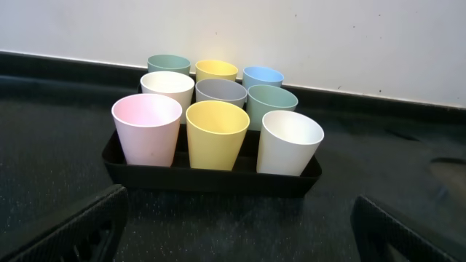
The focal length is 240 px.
Right now, the green cup at pixel [277, 100] is 0.30 m from the gripper tips.
Moving straight along its axis, the tool tip reaches the level of the white cup at pixel [292, 133] after 0.21 m.
To center on the yellow cup at pixel [217, 120], the arm must translate left.
The distance from the fingertips to the pink cup at pixel [146, 113] is 0.23 m.
The fingertips would come level with the yellow cup at pixel [217, 120] after a forward move of 0.21 m.
The arm's lateral step to align the jaws with the white cup at pixel [292, 133] is 0.07 m to the right.
